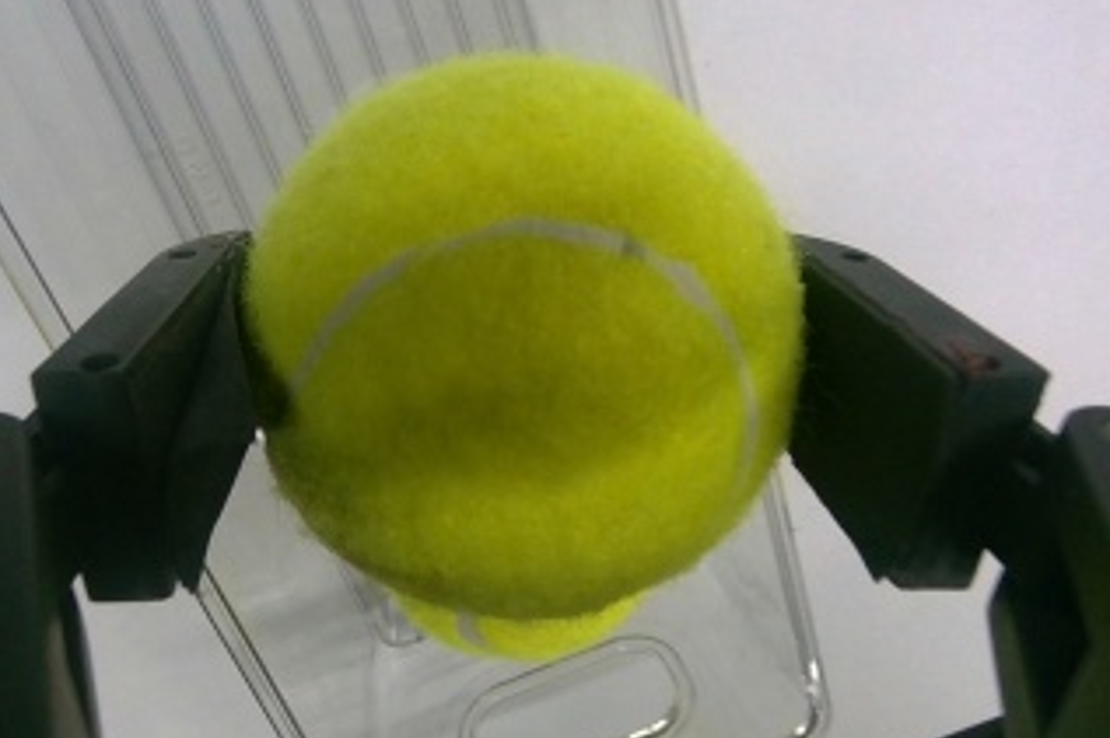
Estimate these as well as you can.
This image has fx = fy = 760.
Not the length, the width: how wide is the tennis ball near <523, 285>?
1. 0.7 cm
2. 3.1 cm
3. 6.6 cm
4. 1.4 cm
3

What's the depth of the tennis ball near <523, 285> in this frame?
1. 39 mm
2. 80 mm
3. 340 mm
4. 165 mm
2

